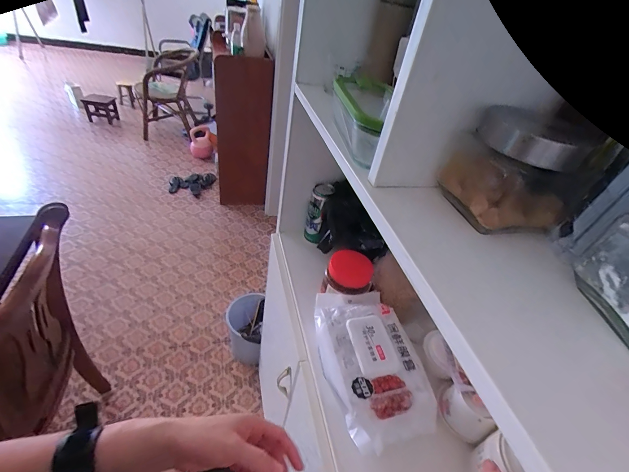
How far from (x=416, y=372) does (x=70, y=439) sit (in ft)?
1.588

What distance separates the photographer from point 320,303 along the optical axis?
64.9cm

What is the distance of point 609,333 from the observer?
9.87 inches

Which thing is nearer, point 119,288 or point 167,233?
point 119,288

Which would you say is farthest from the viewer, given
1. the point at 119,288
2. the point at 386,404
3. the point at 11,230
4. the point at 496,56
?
the point at 119,288

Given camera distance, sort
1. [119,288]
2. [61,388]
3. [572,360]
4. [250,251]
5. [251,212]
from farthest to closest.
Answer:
1. [251,212]
2. [250,251]
3. [119,288]
4. [61,388]
5. [572,360]

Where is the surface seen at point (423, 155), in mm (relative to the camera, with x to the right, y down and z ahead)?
(120, -88, 342)

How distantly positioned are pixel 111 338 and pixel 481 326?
169.7 centimetres

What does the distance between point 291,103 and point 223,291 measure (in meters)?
1.341

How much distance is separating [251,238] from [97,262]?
0.898m

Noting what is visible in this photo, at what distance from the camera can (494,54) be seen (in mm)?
281

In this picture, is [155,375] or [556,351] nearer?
[556,351]

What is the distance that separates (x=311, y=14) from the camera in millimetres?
565

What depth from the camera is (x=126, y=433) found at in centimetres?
32.6

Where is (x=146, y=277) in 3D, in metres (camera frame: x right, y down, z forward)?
(-0.978, 0.244, 1.811)

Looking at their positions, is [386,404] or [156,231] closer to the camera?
[386,404]

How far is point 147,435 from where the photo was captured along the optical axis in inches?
12.87

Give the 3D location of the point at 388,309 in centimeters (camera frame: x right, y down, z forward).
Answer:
(14.8, 14.8, 62.4)

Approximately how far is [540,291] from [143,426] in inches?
16.84

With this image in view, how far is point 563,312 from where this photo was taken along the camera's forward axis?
0.279 metres

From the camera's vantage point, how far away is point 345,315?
60.6 cm

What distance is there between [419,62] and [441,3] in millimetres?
42

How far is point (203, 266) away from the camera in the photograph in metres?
1.873
